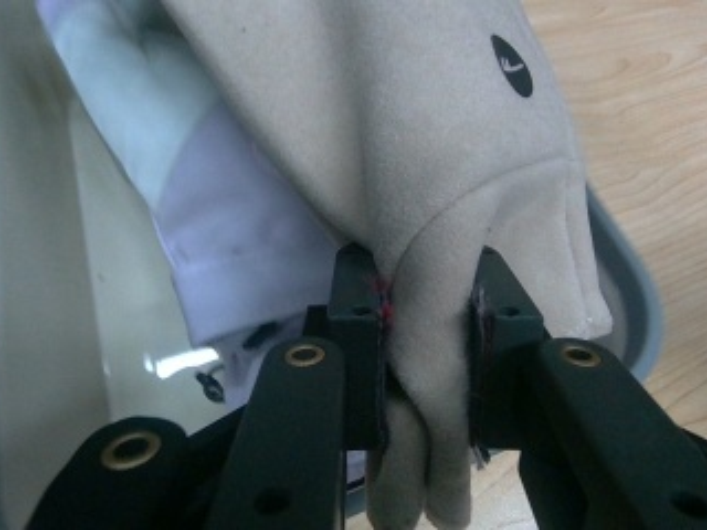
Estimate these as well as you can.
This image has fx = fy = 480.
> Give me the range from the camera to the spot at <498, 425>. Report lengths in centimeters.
I'd estimate 8.1 centimeters.
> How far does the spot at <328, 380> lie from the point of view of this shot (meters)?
The depth is 0.067 meters.
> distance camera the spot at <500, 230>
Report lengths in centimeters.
10.5 centimeters from the camera.
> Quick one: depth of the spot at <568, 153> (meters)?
Roughly 0.124 meters.
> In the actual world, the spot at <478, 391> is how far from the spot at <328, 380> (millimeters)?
About 29 millimeters.
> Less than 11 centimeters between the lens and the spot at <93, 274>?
Nope.
